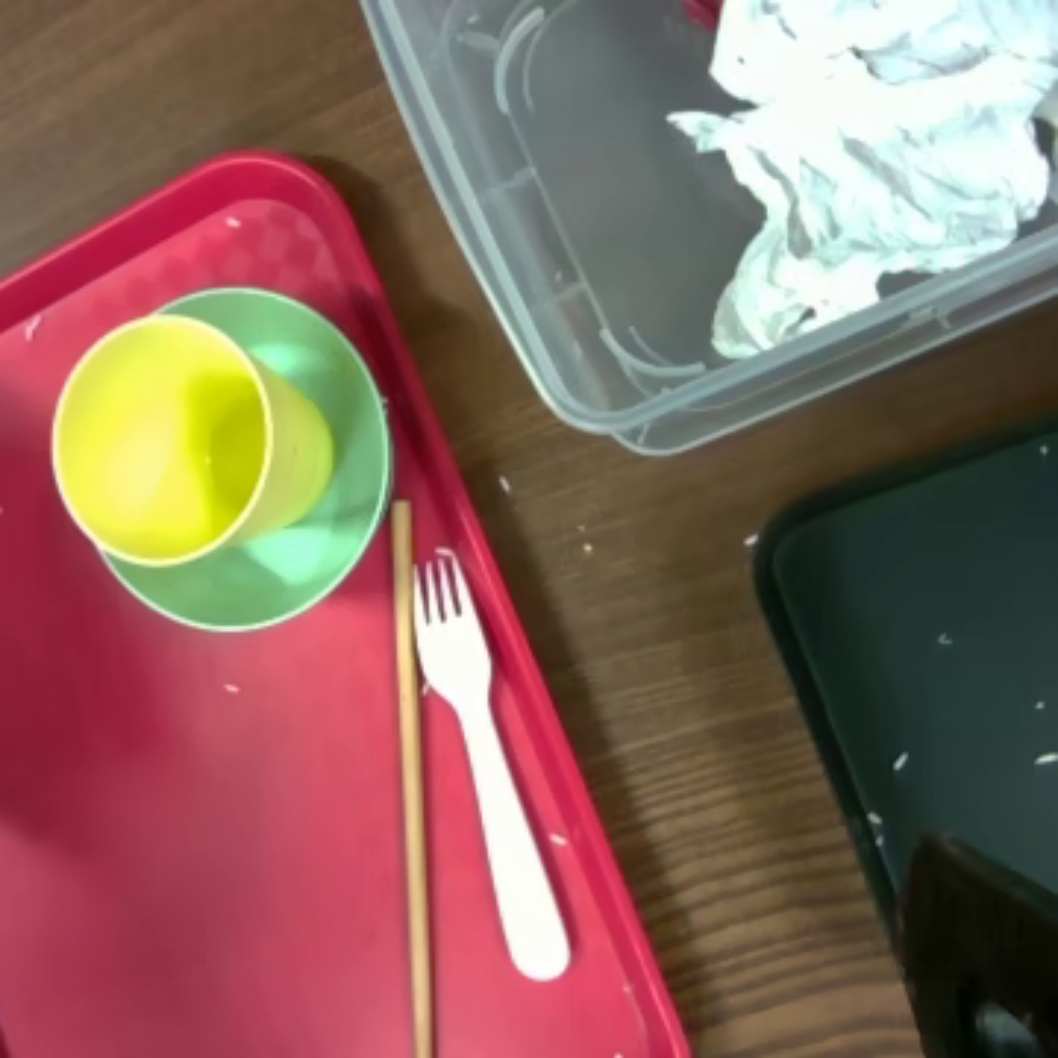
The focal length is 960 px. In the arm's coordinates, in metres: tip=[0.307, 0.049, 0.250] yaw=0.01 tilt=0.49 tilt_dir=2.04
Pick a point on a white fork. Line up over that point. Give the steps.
White fork: at (456, 662)
Going straight down, the gripper lands at: (606, 628)
Offset right in the image ≈ -0.054 m
Offset up in the image ≈ -0.012 m
Image right, in the arm's axes = (cos(yaw), sin(yaw)) = (cos(0.01), sin(0.01)) = (1.000, 0.010)
Image up, in the arm's axes = (-sin(yaw), cos(yaw)) = (-0.010, 1.000)
Move = offset right * image right + offset up * image up = -0.054 * (1.000, 0.010) + (-0.012) * (-0.010, 1.000) = (-0.054, -0.013) m
New position = tip + move = (0.307, 0.049) + (-0.054, -0.013) = (0.253, 0.036) m
Distance to move = sqrt((-0.054)^2 + (-0.013)^2) = 0.056 m
Lined up to begin with (within 0.02 m)? 0.056 >= 0.02, so no
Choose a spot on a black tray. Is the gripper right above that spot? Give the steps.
Black tray: at (938, 571)
Going straight down, the gripper lands at: (606, 628)
Offset right in the image ≈ 0.111 m
Offset up in the image ≈ 0.023 m
Image right, in the arm's axes = (cos(yaw), sin(yaw)) = (cos(0.01), sin(0.01)) = (1.000, 0.010)
Image up, in the arm's axes = (-sin(yaw), cos(yaw)) = (-0.010, 1.000)
Move = offset right * image right + offset up * image up = 0.111 * (1.000, 0.010) + 0.023 * (-0.010, 1.000) = (0.111, 0.024) m
New position = tip + move = (0.307, 0.049) + (0.111, 0.024) = (0.418, 0.073) m
Distance to move = sqrt(0.111^2 + 0.024^2) = 0.114 m
Lined up (within 0.02 m)? 0.114 >= 0.02, so no
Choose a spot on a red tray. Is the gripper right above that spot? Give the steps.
Red tray: at (174, 806)
Going straight down, the gripper lands at: (606, 628)
Offset right in the image ≈ -0.176 m
Offset up in the image ≈ -0.077 m
Image right, in the arm's axes = (cos(yaw), sin(yaw)) = (cos(0.01), sin(0.01)) = (1.000, 0.010)
Image up, in the arm's axes = (-sin(yaw), cos(yaw)) = (-0.010, 1.000)
Move = offset right * image right + offset up * image up = -0.176 * (1.000, 0.010) + (-0.077) * (-0.010, 1.000) = (-0.175, -0.079) m
New position = tip + move = (0.307, 0.049) + (-0.175, -0.079) = (0.132, -0.030) m
Distance to move = sqrt((-0.175)^2 + (-0.079)^2) = 0.192 m
Lined up (within 0.02 m)? 0.192 >= 0.02, so no
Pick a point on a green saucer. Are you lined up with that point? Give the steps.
Green saucer: at (242, 589)
Going straight down, the gripper lands at: (606, 628)
Offset right in the image ≈ -0.125 m
Offset up in the image ≈ 0.015 m
Image right, in the arm's axes = (cos(yaw), sin(yaw)) = (cos(0.01), sin(0.01)) = (1.000, 0.010)
Image up, in the arm's axes = (-sin(yaw), cos(yaw)) = (-0.010, 1.000)
Move = offset right * image right + offset up * image up = -0.125 * (1.000, 0.010) + 0.015 * (-0.010, 1.000) = (-0.125, 0.014) m
New position = tip + move = (0.307, 0.049) + (-0.125, 0.014) = (0.182, 0.063) m
Distance to move = sqrt((-0.125)^2 + 0.014^2) = 0.126 m
Lined up (within 0.02 m)? 0.126 >= 0.02, so no
